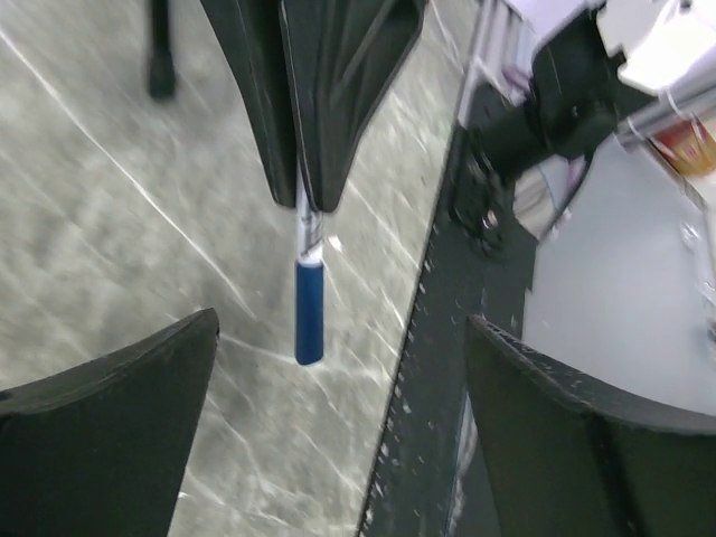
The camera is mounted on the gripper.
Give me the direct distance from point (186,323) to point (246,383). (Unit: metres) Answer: 0.125 metres.
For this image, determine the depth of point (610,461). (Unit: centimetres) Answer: 6.2 centimetres.
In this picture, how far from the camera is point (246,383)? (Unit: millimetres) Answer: 243 millimetres.
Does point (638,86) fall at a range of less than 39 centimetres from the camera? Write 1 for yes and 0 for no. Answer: 1
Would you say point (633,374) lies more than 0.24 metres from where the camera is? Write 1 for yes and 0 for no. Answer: 1
